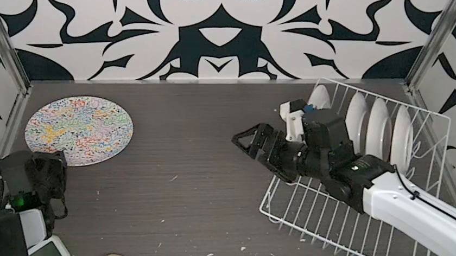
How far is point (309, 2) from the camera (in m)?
1.094
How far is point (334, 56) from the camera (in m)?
1.230
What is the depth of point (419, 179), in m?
0.951
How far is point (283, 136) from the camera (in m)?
0.749
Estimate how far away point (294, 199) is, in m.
0.965
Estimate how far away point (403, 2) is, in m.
1.091
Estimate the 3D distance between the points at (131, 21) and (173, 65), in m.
0.192
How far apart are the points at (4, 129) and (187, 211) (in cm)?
61.2
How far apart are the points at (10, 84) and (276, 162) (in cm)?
90.7
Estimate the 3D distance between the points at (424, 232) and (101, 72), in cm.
99.5
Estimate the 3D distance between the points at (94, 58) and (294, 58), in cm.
59.9
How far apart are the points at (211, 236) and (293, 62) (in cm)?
59.5
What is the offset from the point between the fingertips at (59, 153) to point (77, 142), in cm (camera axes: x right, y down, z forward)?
3.1, -2.4, 3.6
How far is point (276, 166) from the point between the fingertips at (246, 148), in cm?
10.5
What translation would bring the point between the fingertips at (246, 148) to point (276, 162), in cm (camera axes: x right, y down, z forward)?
4.2, 2.1, -9.5
